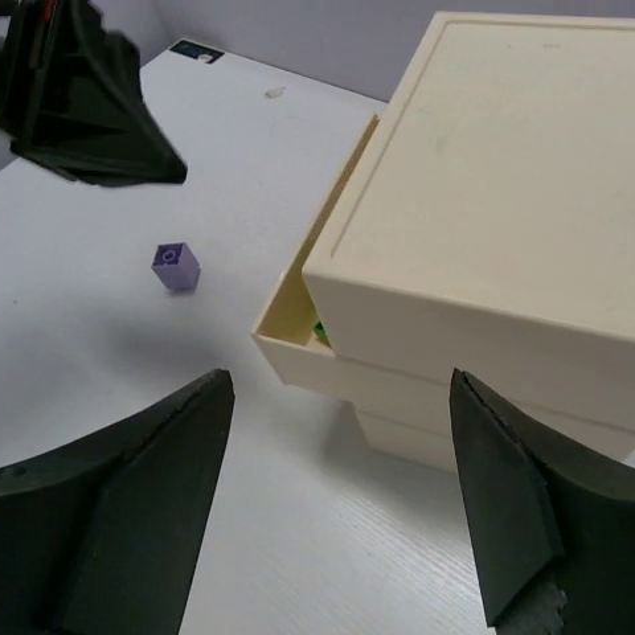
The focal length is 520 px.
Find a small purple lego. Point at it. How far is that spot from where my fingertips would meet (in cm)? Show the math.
Where the fingertips would meet: pixel (341, 383), depth ≈ 14.9 cm
Small purple lego: pixel (175, 265), depth ≈ 53.1 cm
Ahead = object depth - fingertip depth = 53.1 - 14.9 = 38.2 cm
Right of the fingertips ≈ -18.7 cm
Down from the fingertips ≈ -7.8 cm
Distance = √(ahead² + right² + down²) = √(38.2² + (-18.7)² + (-7.8)²) = 43.2 cm
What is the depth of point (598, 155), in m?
0.253
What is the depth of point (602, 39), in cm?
30.3
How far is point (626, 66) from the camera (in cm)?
28.7
